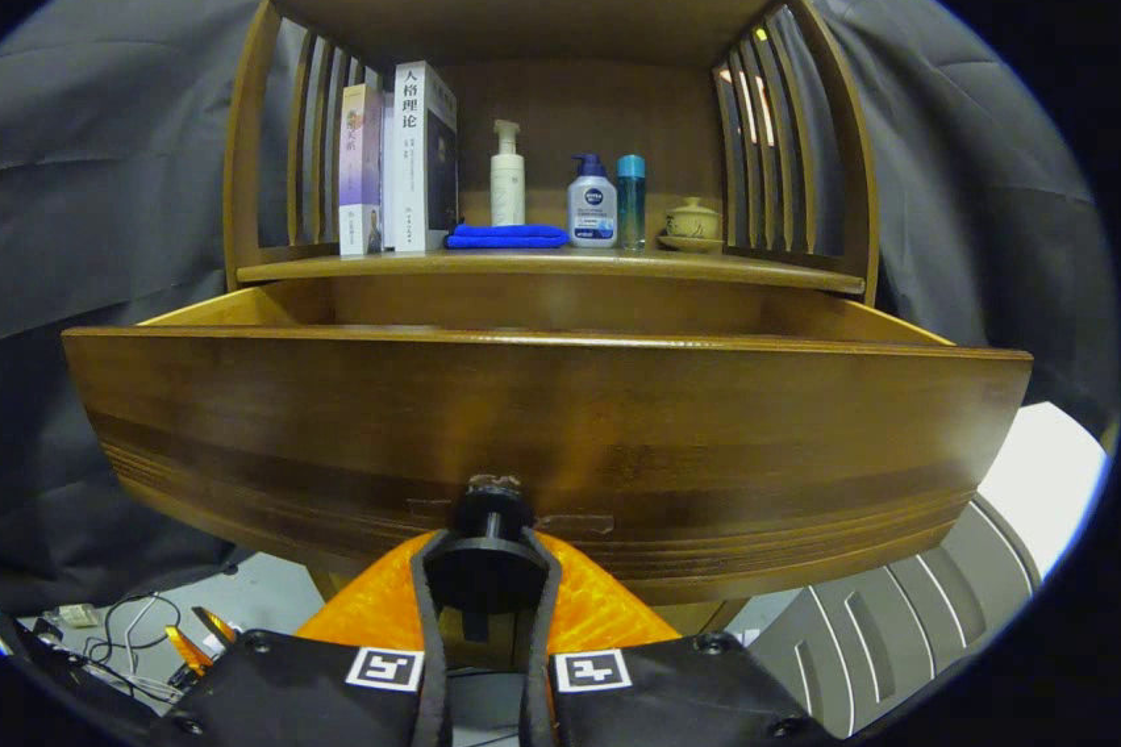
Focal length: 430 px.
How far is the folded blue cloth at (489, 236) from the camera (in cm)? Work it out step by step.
Actual size ~ 13.8 cm
Opposite edges: (446, 236), (569, 236)
Apparent size = 569 - 446 = 123 px
Depth = focal length * actual size / apparent size = 430 * 13.8 / 123 = 48.2 cm
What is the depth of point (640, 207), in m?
0.492
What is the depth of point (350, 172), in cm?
41.5
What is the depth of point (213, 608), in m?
0.711
